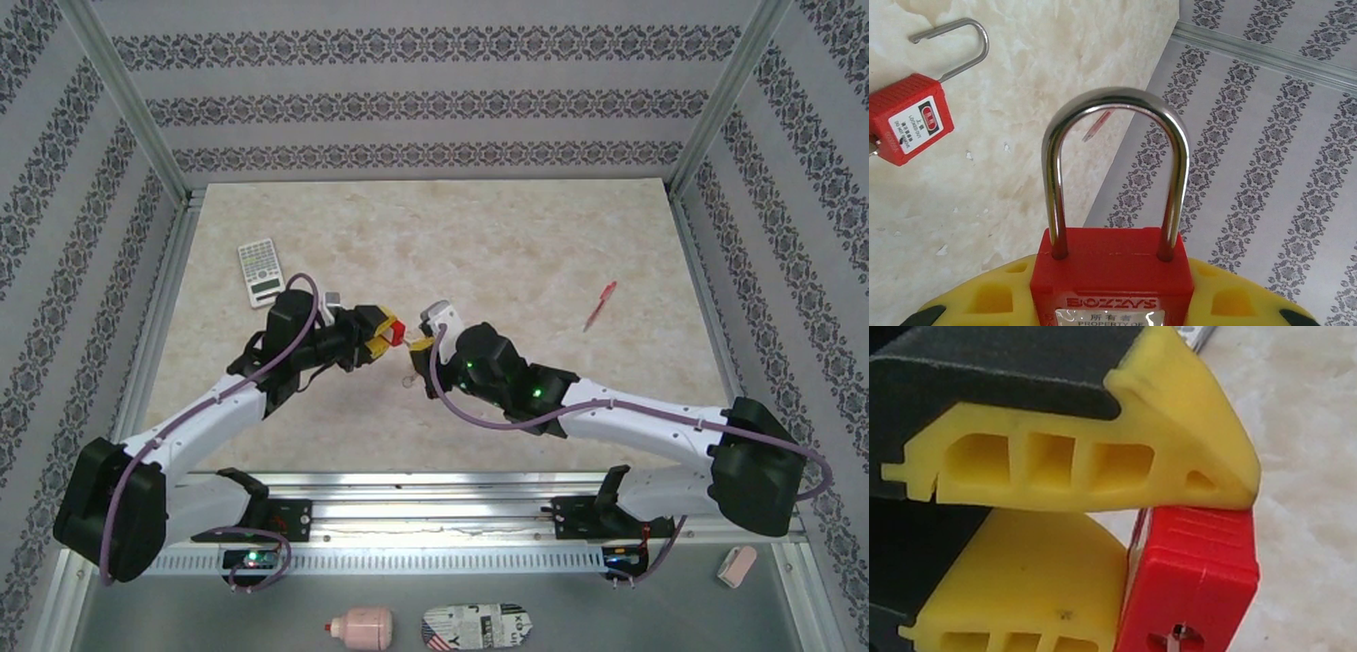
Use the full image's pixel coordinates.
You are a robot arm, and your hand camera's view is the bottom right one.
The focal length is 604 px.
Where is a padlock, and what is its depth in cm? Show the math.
Pixel: (1187, 600)
Edges: (1129, 591), (1243, 612)
Apparent size = √((1243 - 1129)² + (612 - 591)²) = 116 px
Real size ≈ 2.1 cm
Distance = focal length · real size / apparent size = 604 · 2.1 / 116 = 10.9 cm
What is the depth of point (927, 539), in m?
0.137
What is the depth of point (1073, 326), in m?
0.105
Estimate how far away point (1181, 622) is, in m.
0.109
